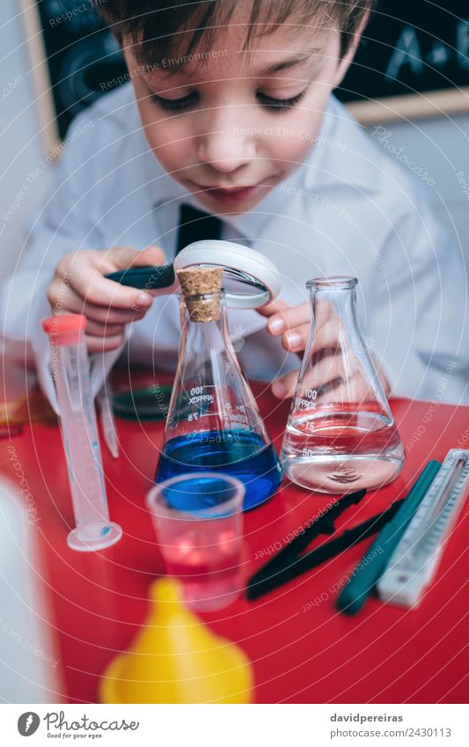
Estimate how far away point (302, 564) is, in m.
0.331
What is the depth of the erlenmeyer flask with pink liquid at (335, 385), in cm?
42.4
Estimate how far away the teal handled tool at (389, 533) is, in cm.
30.8
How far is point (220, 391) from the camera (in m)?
0.410
